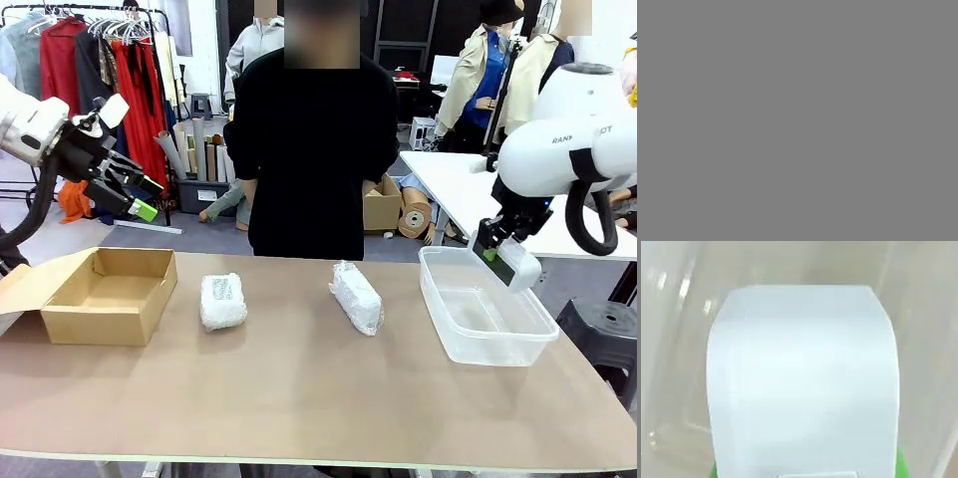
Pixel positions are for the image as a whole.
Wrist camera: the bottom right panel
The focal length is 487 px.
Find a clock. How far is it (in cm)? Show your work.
Location: (800, 412)
Edge pixels: (716, 463), (896, 463)
Size in pixels = 896 - 716 = 180 px
Actual size ≈ 4.7 cm
Depth = focal length × actual size / size in pixels = 487 × 4.7 / 180 = 12.7 cm
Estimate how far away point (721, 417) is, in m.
0.120
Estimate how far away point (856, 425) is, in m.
0.121
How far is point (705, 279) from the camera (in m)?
0.350
